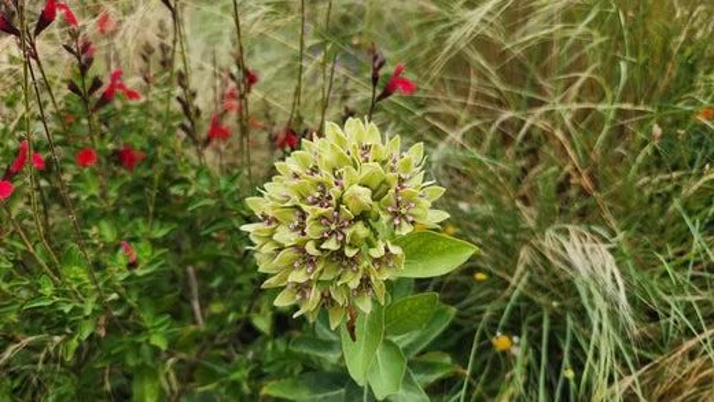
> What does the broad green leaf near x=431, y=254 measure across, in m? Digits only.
0.022
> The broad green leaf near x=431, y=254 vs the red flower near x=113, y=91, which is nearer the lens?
broad green leaf
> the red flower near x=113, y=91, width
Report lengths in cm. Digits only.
1.9
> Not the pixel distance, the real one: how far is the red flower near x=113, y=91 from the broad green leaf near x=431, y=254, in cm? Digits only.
22.1
